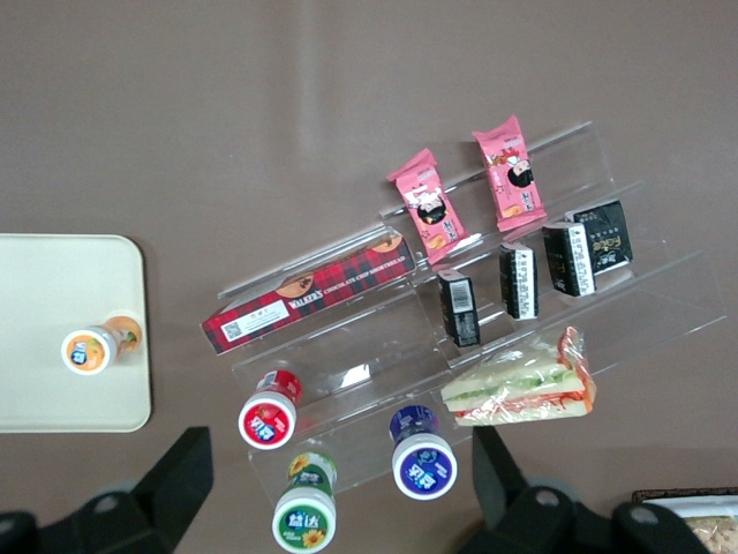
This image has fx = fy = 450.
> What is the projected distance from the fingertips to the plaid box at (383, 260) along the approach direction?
about 32.4 cm
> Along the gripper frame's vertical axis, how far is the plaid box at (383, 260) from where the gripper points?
up: 3.1 cm
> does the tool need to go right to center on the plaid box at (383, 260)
yes
